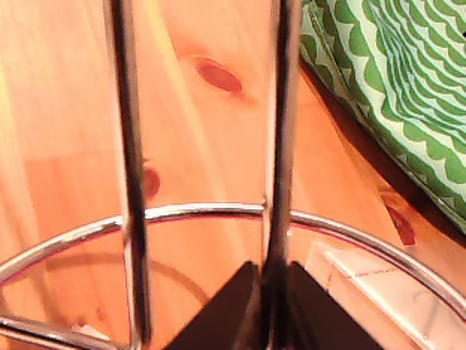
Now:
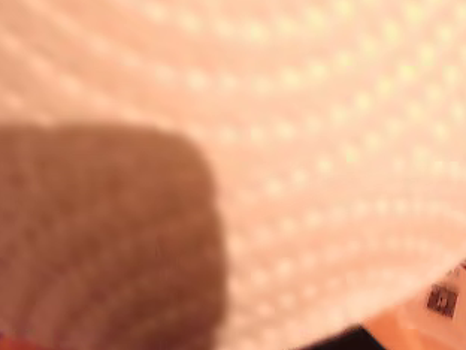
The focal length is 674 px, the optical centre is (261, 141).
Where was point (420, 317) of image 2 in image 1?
out of view
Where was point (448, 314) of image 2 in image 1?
out of view
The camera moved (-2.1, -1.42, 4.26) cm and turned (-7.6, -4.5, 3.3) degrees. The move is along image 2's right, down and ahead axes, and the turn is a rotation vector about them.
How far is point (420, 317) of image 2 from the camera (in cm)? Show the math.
In image 1: out of view, so can't triangulate
Depth: about 27.1 cm
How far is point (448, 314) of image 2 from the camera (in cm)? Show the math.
In image 1: out of view, so can't triangulate
Depth: about 27.5 cm
